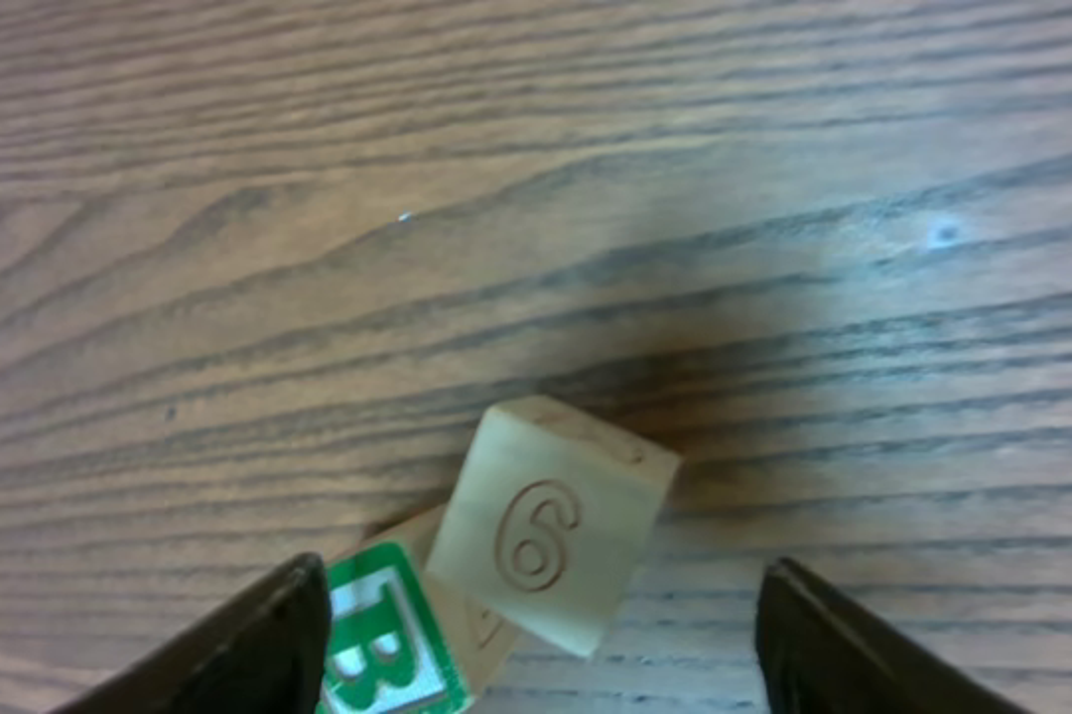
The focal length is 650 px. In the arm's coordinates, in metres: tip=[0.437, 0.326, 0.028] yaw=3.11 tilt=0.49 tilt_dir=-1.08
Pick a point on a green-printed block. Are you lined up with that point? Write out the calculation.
Green-printed block: pixel (394, 673)
Where the gripper would land: (542, 586)
Gap right in the image ≈ -0.024 m
Gap up in the image ≈ -0.017 m
Image right, in the arm's axes = (cos(yaw), sin(yaw)) = (cos(3.11), sin(3.11)) = (-1.000, 0.032)
Image up, in the arm's axes = (-sin(yaw), cos(yaw)) = (-0.032, -1.000)
Move = gap right × image right + gap up × image up = -0.024 × (-1.000, 0.032) + (-0.017) × (-0.032, -1.000) = (0.025, 0.016) m
New position = tip + move = (0.437, 0.326) + (0.025, 0.016) = (0.462, 0.342) m
Distance to move = √(0.025² + 0.016²) = 0.030 m
Lined up (within 0.02 m)? 0.030 ≥ 0.02, so no
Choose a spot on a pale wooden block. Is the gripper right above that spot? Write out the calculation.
Pale wooden block: pixel (477, 633)
Where the gripper would land: (542, 586)
Gap right in the image ≈ -0.014 m
Gap up in the image ≈ -0.013 m
Image right, in the arm's axes = (cos(yaw), sin(yaw)) = (cos(3.11), sin(3.11)) = (-1.000, 0.032)
Image up, in the arm's axes = (-sin(yaw), cos(yaw)) = (-0.032, -1.000)
Move = gap right × image right + gap up × image up = -0.014 × (-1.000, 0.032) + (-0.013) × (-0.032, -1.000) = (0.014, 0.013) m
New position = tip + move = (0.437, 0.326) + (0.014, 0.013) = (0.451, 0.339) m
Distance to move = √(0.014² + 0.013²) = 0.019 m
Lined up (within 0.02 m)? 0.019 < 0.02, so yes
